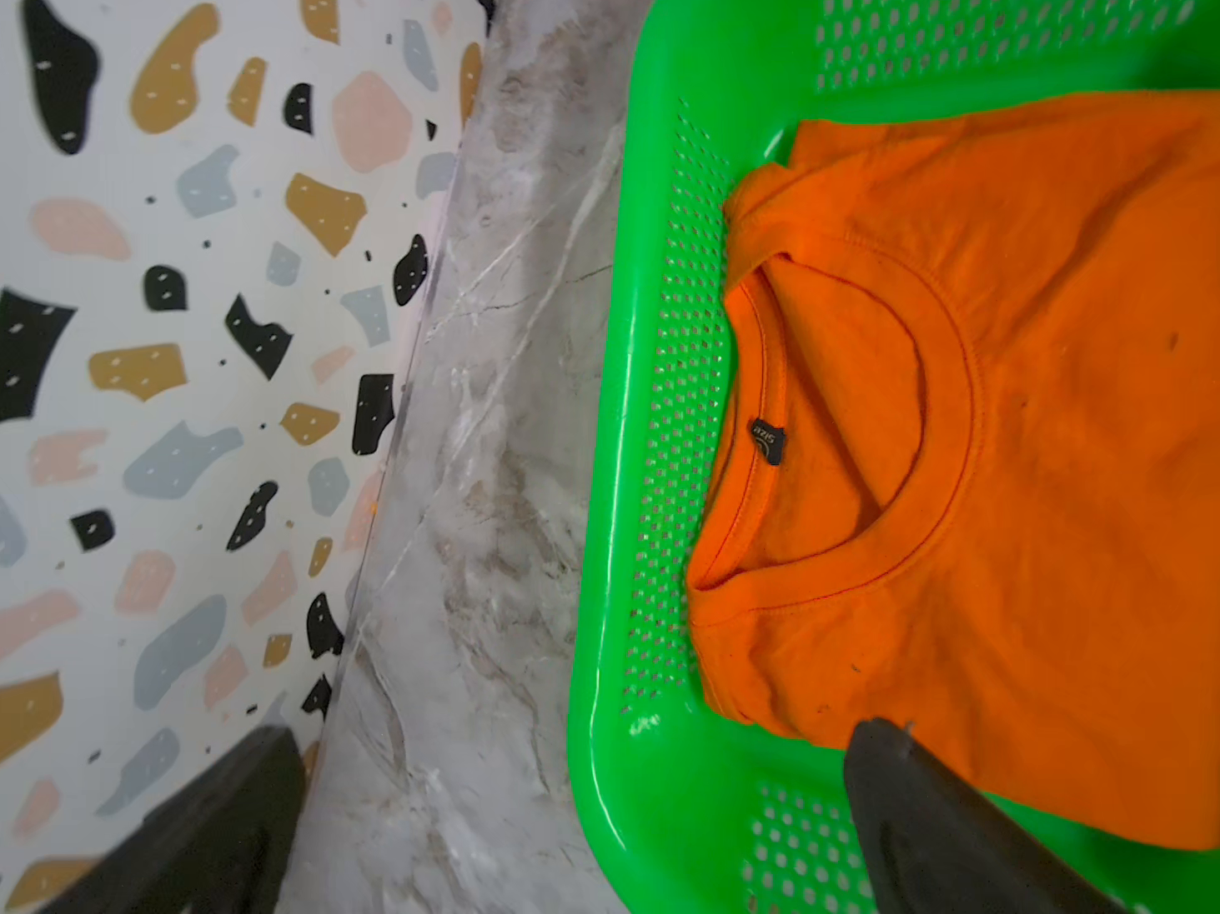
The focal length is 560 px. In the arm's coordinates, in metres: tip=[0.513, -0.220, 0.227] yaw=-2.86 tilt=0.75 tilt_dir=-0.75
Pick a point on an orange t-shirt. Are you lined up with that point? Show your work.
Orange t-shirt: pixel (1010, 304)
Where the gripper would land, going straight down: (747, 607)
Gap right in the picture ≈ 0.105 m
Gap up in the picture ≈ 0.110 m
Picture right, in the arm's axes = (cos(yaw), sin(yaw)) = (cos(-2.86), sin(-2.86)) = (-0.961, -0.278)
Picture up, in the arm's axes = (-sin(yaw), cos(yaw)) = (0.278, -0.961)
Move = gap right · picture right + gap up · picture up = 0.105 · (-0.961, -0.278) + 0.110 · (0.278, -0.961) = (-0.070, -0.135) m
Target = tip + move = (0.513, -0.220) + (-0.070, -0.135) = (0.443, -0.355) m
Distance to move = √((-0.070)² + (-0.135)²) = 0.152 m
Lined up (within 0.02 m)? 0.152 ≥ 0.02, so no
